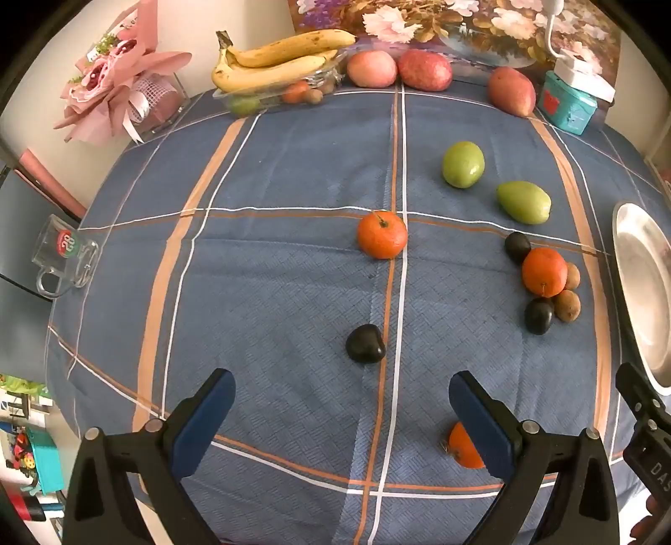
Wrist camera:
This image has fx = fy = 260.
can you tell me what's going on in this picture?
a robot's gripper is reaching over a table with a blue checked cloth, with oranges, dark plum-like fruits, green fruits, bananas and a few other things spread around on it.

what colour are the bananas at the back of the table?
they're yellow.

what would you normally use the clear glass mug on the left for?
it's normally used for drinking beverages.

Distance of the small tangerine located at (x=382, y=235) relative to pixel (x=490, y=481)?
8.0 inches

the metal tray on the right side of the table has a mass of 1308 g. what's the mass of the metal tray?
the metal tray has a mass of 1308 g.

